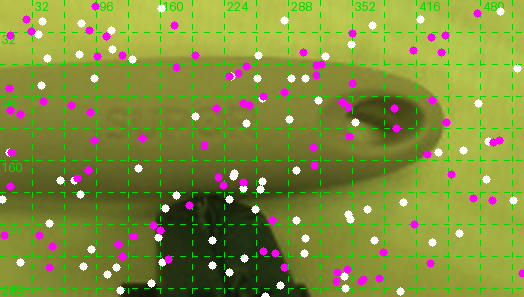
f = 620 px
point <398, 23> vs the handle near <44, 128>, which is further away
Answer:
Point <398, 23>
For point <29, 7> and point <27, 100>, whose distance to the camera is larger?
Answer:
Point <29, 7>
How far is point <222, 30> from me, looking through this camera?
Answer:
121mm
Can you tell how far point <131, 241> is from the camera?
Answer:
99mm
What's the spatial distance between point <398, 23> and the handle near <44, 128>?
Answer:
72mm
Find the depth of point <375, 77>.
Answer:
93mm
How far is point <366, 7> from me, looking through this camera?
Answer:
123mm
